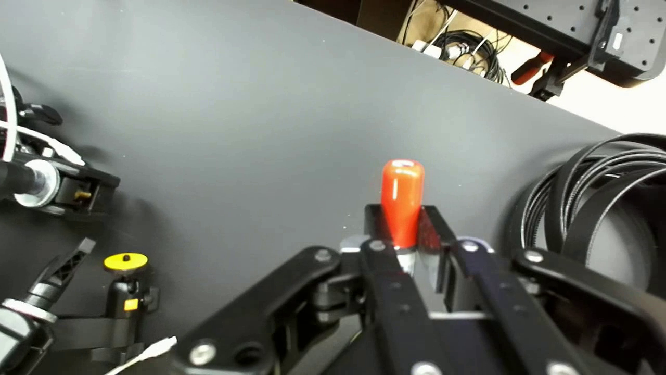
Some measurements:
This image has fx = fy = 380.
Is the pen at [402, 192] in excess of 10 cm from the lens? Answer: Yes.
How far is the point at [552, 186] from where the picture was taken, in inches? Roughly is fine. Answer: ~15 in.
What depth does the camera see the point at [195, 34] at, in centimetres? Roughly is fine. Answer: ~41 cm.
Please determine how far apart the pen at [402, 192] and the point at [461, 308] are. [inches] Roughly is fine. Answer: ~2 in.
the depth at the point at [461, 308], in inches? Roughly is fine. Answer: ~5 in.
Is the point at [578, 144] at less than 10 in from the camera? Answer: No.
